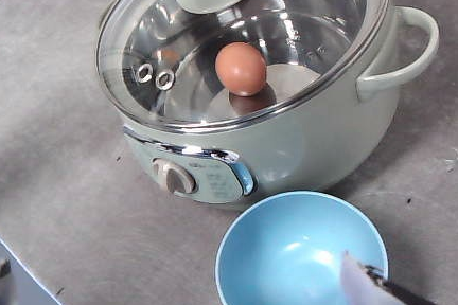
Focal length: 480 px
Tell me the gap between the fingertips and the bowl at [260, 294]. 26.0 centimetres
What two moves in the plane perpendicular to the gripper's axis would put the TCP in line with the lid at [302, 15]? right: 11.2 centimetres / up: 5.6 centimetres
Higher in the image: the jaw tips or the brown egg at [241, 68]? the brown egg at [241, 68]
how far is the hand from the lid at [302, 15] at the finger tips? 38.0 centimetres
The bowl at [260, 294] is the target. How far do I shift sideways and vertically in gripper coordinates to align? right: 6.1 centimetres / down: 14.8 centimetres
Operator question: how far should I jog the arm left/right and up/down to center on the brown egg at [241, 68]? right: 5.2 centimetres / up: 1.3 centimetres
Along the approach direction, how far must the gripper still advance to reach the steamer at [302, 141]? 21.3 centimetres
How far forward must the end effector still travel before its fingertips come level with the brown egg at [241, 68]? 31.5 centimetres
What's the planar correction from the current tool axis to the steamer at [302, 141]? right: 8.6 centimetres / down: 2.4 centimetres
